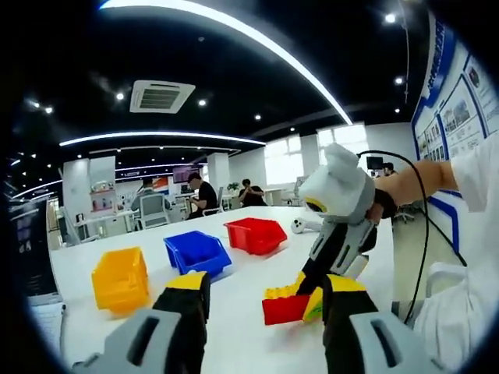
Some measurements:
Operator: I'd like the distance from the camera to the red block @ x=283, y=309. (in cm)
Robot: 17.1
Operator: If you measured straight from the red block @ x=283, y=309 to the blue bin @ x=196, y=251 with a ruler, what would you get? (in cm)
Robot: 33.4
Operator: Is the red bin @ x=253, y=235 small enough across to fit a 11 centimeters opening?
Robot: No
